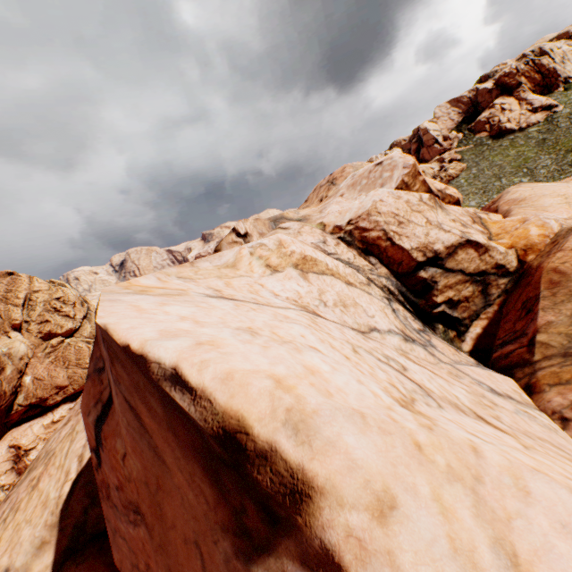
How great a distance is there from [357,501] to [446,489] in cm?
99

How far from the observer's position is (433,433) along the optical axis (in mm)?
3131

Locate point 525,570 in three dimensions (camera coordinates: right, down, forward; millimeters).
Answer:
(1855, 2208, 2219)

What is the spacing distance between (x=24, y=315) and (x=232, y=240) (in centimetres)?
5301

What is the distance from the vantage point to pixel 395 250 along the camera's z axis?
13984mm

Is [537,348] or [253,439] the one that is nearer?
[253,439]

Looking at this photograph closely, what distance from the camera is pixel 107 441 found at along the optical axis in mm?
4582

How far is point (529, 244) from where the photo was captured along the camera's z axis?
1398 centimetres

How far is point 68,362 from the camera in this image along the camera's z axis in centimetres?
5006

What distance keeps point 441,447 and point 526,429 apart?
15.7 feet

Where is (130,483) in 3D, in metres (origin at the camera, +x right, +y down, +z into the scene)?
(-2.24, 2.86, 4.13)

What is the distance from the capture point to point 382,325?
370 inches

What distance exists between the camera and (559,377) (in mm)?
8102

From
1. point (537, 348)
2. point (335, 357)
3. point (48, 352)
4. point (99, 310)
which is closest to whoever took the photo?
point (99, 310)

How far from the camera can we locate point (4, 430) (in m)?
45.5

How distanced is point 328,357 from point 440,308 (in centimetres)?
1186

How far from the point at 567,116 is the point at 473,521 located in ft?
277

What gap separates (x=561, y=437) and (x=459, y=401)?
115 inches

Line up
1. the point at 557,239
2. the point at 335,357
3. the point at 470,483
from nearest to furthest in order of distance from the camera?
the point at 470,483
the point at 335,357
the point at 557,239

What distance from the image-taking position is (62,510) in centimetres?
836

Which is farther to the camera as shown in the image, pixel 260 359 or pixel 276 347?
pixel 276 347

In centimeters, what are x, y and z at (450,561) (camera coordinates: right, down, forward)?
(115, 193, 200)

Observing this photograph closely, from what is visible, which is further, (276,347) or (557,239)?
(557,239)
